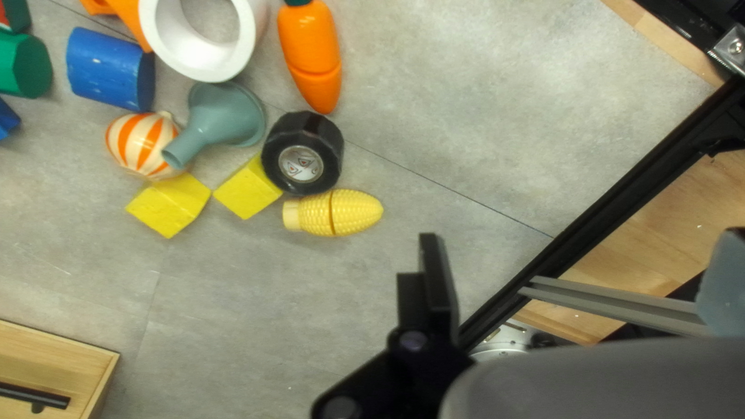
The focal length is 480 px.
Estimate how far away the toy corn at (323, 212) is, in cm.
37.5
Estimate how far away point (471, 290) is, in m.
0.475
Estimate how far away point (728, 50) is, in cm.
29.9
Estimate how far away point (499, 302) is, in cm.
47.1
